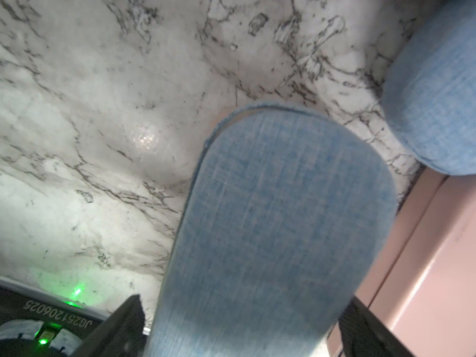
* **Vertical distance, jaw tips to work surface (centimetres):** 5.0
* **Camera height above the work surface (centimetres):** 11.5
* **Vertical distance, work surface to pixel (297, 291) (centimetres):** 6.6
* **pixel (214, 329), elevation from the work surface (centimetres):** 6.7
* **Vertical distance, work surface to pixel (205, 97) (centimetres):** 0.0
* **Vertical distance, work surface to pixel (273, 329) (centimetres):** 6.7
